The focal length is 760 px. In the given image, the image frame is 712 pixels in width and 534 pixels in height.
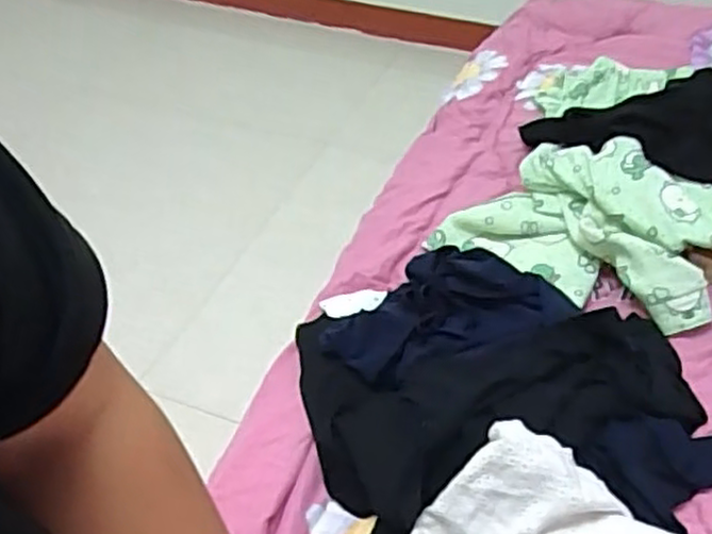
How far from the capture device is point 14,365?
29.8 centimetres

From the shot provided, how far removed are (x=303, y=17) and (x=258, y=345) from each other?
3.798 ft

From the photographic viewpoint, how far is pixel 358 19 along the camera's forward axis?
2.214 m

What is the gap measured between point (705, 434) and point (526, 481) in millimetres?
250

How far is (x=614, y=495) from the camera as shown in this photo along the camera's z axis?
25.84 inches

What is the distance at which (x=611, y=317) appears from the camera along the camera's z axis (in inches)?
29.06

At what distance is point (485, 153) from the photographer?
1072 mm

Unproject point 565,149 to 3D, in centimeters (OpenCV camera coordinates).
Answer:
(28.1, -15.7, 100.6)

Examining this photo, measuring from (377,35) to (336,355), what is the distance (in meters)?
1.624

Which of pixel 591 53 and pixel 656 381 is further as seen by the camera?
pixel 591 53

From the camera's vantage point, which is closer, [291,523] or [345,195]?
[291,523]

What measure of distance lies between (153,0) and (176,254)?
1015mm

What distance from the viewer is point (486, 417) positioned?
2.153 feet

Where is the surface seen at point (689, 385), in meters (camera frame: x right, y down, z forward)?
(0.357, 0.127, 0.777)

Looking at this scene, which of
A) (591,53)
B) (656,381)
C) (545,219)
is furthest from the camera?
(591,53)

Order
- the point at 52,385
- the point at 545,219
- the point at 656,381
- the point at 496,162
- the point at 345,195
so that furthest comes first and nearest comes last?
1. the point at 345,195
2. the point at 496,162
3. the point at 545,219
4. the point at 656,381
5. the point at 52,385

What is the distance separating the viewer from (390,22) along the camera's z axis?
2.161m

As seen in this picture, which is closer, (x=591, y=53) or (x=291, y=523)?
(x=291, y=523)

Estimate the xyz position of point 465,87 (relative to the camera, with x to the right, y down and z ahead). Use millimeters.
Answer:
(171, -275, 1181)

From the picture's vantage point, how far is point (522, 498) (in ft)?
2.000

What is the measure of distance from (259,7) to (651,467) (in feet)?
6.711

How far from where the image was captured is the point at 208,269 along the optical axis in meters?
1.875

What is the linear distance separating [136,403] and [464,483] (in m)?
0.333
